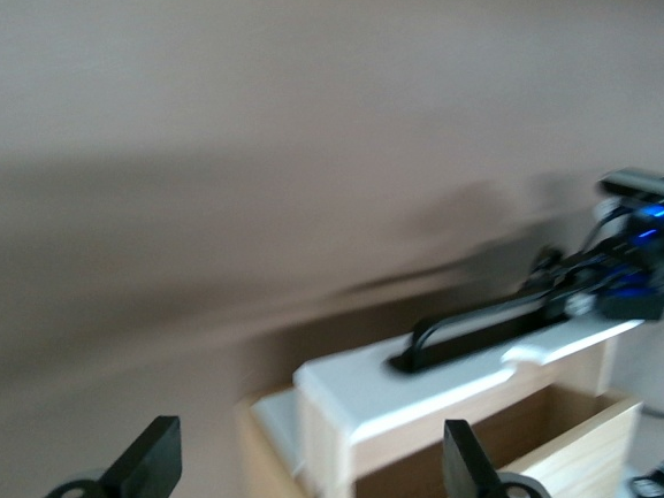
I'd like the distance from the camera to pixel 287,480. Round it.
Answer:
36 cm.
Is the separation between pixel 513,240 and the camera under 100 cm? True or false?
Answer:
True.
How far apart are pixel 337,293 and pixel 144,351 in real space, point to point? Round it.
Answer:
20 cm.
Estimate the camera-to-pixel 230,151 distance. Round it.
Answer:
38 cm.
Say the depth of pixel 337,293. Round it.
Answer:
48 cm.
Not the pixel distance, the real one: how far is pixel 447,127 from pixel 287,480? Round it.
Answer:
38 cm.
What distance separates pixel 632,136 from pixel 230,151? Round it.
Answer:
64 cm.
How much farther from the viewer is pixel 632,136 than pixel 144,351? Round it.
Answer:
30 cm.
